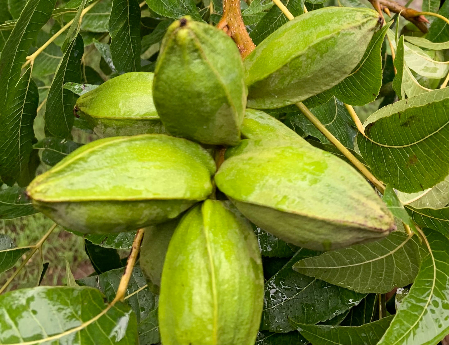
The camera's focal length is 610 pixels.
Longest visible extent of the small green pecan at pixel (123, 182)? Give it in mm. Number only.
45
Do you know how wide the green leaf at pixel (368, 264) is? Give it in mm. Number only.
17
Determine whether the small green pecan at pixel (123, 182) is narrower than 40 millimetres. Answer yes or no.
yes
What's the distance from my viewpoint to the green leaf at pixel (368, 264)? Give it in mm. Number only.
211
